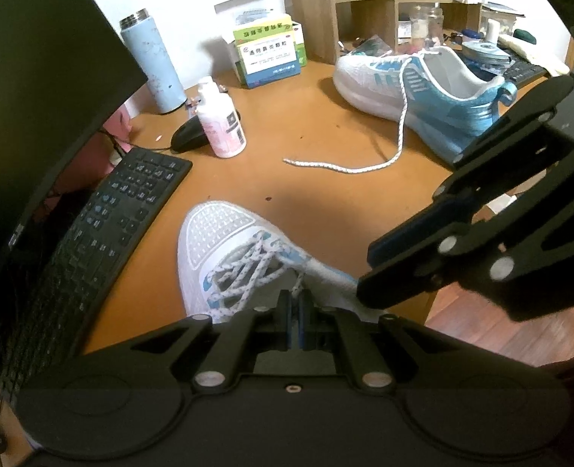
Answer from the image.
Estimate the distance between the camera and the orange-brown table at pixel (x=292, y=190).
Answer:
The range from the camera to the orange-brown table at pixel (x=292, y=190) is 0.306 m.
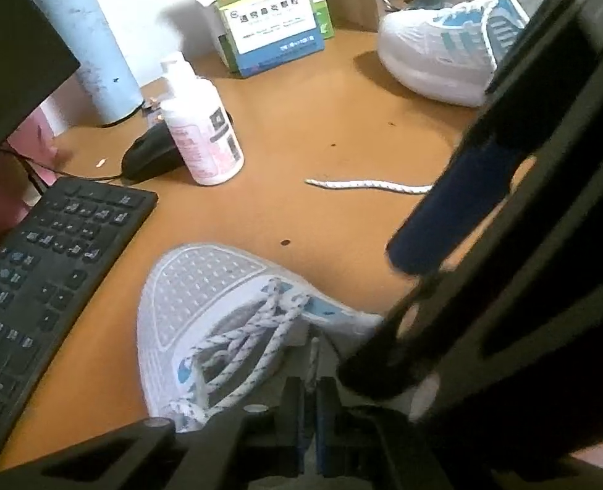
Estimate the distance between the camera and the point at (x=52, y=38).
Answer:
The range from the camera to the point at (x=52, y=38) is 0.337 m.
